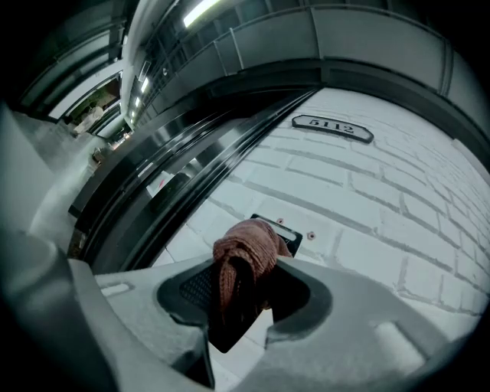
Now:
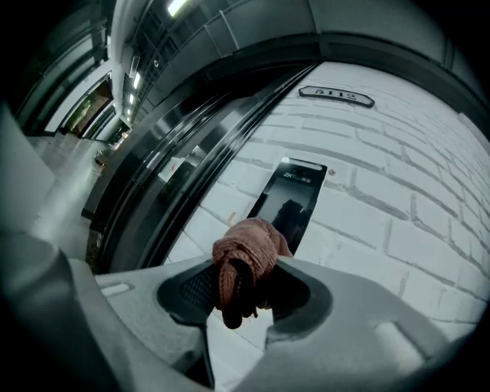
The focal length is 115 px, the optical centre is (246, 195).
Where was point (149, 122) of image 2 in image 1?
[149, 130]
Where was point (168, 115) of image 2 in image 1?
[169, 125]
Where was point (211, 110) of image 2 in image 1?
[212, 125]
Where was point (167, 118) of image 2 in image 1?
[168, 127]
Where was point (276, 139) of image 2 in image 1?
[255, 181]
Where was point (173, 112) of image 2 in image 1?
[174, 122]
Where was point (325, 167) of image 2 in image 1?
[299, 236]
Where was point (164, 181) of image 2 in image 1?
[150, 195]
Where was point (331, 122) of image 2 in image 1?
[321, 162]
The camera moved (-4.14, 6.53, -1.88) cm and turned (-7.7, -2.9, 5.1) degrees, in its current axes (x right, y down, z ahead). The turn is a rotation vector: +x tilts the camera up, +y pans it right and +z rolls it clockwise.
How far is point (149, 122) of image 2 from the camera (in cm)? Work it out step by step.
Same point in image 1: (149, 130)
Lens distortion: too large to triangulate
Depth: about 138.8 cm
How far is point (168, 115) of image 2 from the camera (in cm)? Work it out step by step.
Same point in image 1: (169, 125)
Lens distortion: too large to triangulate
Depth: about 153.1 cm
